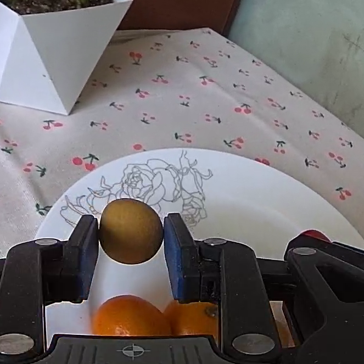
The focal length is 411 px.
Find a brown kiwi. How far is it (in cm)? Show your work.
Position in the image: (131, 232)
Opposite edges: (131, 198), (131, 265)
Size in the image = 265 - 198 = 67 px
Physical size ≈ 2.4 cm
Distance = focal length × physical size / size in the image = 411 × 2.4 / 67 = 14.7 cm
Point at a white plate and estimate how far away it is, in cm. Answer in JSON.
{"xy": [249, 202], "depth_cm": 24.5}
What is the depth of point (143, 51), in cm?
38.2
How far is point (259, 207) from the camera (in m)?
0.24
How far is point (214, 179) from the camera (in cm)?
24.9
